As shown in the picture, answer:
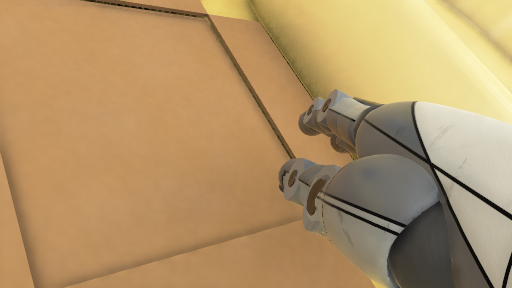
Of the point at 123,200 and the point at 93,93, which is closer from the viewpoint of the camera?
the point at 123,200

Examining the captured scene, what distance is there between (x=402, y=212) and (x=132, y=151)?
185 mm

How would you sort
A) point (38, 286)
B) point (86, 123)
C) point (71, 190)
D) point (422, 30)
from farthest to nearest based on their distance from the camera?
1. point (422, 30)
2. point (86, 123)
3. point (71, 190)
4. point (38, 286)

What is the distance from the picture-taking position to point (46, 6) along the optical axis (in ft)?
0.917

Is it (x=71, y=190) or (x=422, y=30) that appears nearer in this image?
(x=71, y=190)

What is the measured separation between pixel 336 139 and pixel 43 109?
159 millimetres

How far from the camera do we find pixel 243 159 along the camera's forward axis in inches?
11.12

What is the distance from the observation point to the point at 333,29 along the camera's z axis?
1.169 ft

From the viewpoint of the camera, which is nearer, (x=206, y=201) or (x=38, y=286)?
(x=38, y=286)

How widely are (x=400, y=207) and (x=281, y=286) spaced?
0.517 feet

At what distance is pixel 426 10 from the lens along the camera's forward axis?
30.1cm

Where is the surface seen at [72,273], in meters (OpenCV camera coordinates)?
(-0.078, 0.055, 0.183)

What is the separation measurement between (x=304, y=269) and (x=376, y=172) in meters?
0.162

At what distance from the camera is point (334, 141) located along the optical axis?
24.5cm

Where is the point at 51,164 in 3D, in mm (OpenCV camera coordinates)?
(-100, 10, 210)

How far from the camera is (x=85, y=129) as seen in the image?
0.765ft

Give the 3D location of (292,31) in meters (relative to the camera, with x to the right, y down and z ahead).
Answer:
(0.033, -0.103, 0.391)

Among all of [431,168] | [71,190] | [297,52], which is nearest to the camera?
[431,168]

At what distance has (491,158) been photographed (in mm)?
76

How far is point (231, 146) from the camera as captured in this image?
0.934ft

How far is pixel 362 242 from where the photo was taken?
0.091 m

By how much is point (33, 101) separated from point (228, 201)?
0.120 meters

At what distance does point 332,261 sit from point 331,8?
8.24 inches
